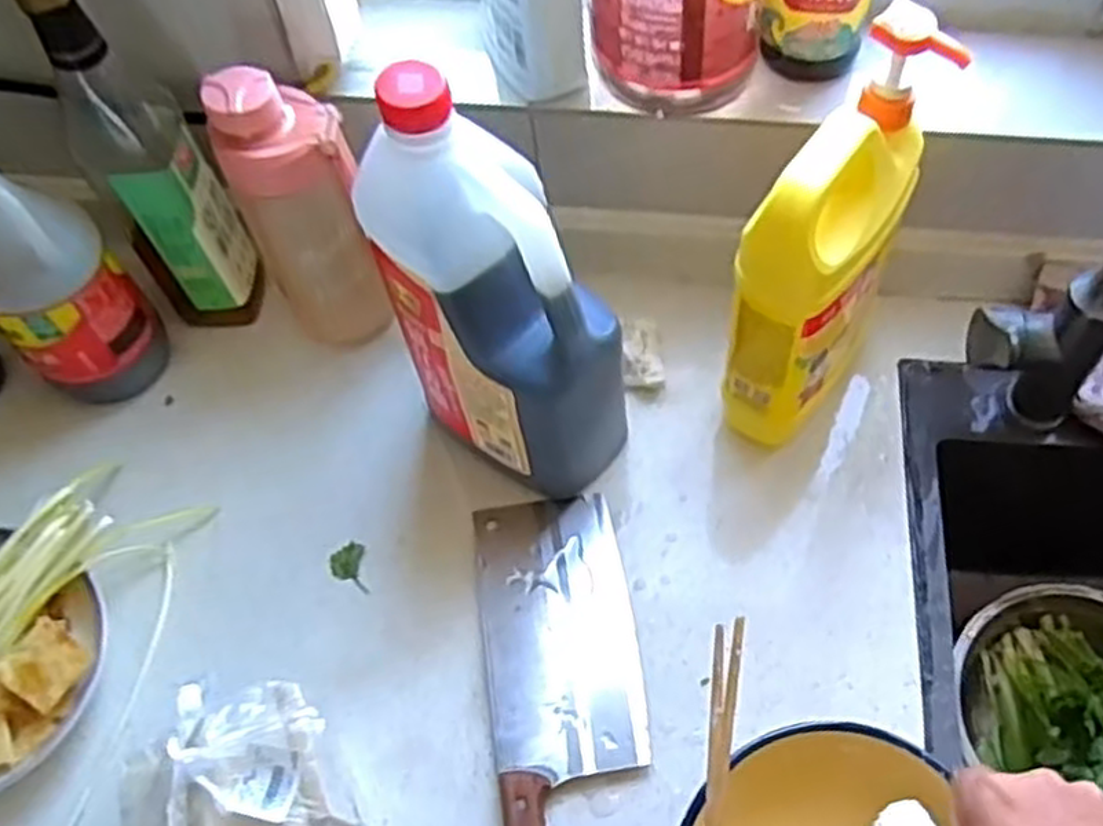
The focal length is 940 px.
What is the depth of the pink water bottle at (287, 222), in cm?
61.4
